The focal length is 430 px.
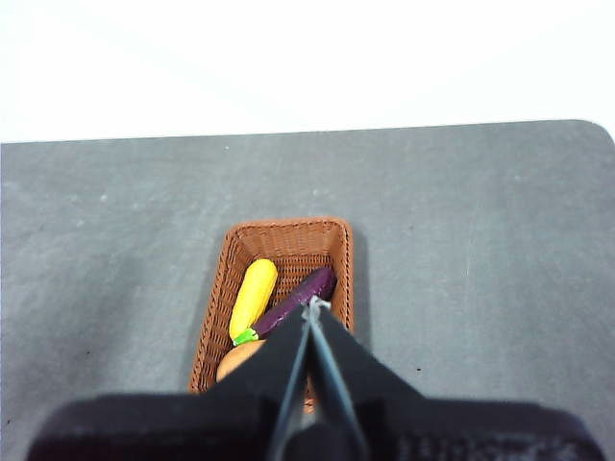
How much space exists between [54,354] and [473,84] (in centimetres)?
81.2

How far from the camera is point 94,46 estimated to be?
80.6 centimetres

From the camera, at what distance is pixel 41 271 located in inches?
28.05

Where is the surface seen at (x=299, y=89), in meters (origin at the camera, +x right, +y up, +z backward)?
(-0.030, 0.269, -0.836)

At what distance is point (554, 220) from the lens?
0.686 meters

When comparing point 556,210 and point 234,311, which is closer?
point 234,311

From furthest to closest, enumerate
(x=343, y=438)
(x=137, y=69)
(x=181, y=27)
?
(x=137, y=69), (x=181, y=27), (x=343, y=438)

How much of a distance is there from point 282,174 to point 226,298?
1.050ft

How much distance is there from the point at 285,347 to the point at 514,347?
0.542 metres

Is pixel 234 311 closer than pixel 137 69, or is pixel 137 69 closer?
pixel 234 311

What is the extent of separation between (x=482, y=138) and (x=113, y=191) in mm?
714

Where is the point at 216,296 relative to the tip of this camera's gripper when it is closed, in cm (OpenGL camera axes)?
(-12.7, -6.1, -42.8)

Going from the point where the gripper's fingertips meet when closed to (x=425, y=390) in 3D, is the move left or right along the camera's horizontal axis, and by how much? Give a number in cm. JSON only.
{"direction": "right", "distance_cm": 13.4}

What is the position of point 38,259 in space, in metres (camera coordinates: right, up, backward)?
(-0.463, -0.051, -0.730)

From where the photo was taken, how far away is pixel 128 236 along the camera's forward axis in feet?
2.456

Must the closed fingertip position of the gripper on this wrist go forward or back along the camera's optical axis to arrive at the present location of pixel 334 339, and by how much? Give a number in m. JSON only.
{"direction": "back", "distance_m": 0.031}

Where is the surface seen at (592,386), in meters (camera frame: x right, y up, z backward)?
(0.328, -0.186, -0.513)

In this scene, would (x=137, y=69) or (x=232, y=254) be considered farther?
(x=137, y=69)

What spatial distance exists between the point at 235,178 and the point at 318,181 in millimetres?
160

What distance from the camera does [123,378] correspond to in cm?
57.5

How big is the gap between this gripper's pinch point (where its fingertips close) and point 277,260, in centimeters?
54.4

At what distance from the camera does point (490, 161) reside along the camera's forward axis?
2.595 feet

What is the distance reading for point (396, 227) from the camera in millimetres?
709

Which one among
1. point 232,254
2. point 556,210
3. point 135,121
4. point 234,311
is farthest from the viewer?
point 135,121

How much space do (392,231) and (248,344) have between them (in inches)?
12.02

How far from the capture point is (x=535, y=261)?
2.096 ft

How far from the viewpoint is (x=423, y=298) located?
0.616 meters
